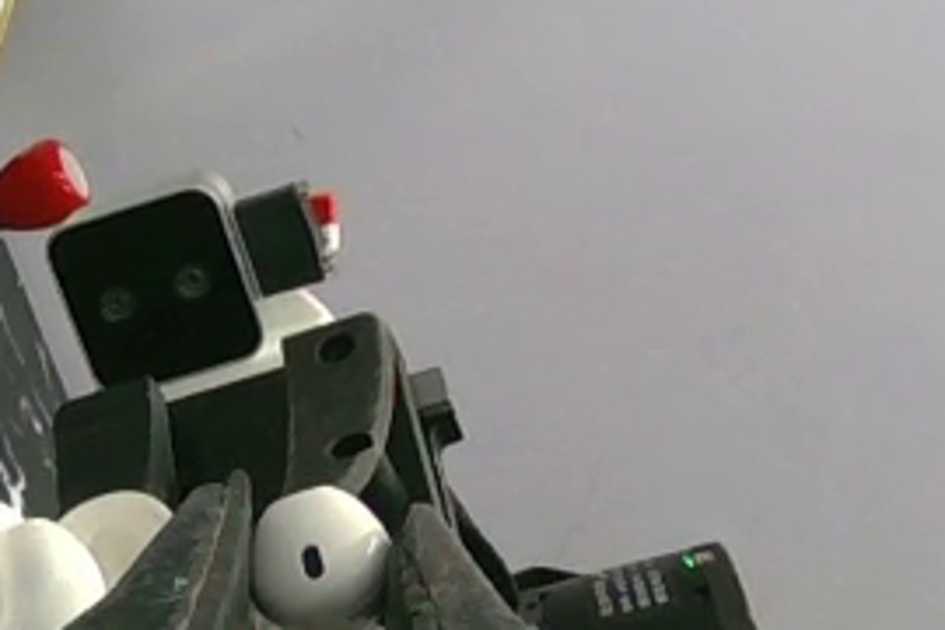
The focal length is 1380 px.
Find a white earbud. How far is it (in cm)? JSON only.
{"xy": [323, 544], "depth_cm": 12.9}
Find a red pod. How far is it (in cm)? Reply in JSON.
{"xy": [33, 194], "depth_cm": 56.5}
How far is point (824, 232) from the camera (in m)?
0.653
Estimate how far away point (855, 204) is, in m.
0.650
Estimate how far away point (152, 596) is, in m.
0.110
